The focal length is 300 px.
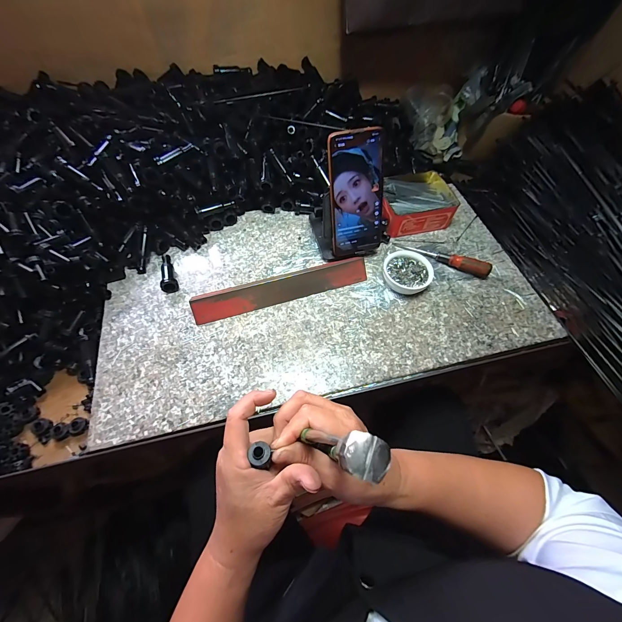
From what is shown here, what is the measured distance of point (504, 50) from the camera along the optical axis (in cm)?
57.2

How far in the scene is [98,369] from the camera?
1.247ft

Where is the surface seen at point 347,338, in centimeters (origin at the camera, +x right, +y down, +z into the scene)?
(5.1, 3.8, 41.2)

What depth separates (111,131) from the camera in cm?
47.4

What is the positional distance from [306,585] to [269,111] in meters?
0.697

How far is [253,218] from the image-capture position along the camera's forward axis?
0.535 m

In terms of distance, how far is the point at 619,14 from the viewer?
553mm

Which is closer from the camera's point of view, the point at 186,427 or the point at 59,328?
the point at 186,427

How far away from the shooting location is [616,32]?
0.562 m

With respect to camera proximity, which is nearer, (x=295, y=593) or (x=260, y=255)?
(x=295, y=593)

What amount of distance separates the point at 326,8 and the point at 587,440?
1429 millimetres

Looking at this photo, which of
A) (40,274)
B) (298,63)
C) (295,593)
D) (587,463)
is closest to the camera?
(295,593)

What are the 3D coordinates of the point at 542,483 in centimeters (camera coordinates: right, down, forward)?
(23.2, 17.3, 29.6)

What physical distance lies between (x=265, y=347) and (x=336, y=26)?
60.2cm

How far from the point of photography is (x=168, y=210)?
18.64 inches

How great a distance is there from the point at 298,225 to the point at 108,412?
39.2 cm

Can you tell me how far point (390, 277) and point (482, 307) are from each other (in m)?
0.150

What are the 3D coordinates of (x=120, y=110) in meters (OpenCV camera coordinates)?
(-0.321, -0.338, 0.499)

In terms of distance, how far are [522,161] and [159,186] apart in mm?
644

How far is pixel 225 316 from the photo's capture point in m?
0.423

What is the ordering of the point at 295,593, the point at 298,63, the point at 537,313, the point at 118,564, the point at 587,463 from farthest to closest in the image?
the point at 587,463 → the point at 118,564 → the point at 298,63 → the point at 537,313 → the point at 295,593

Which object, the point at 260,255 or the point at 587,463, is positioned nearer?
the point at 260,255

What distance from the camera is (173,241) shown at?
0.484 m
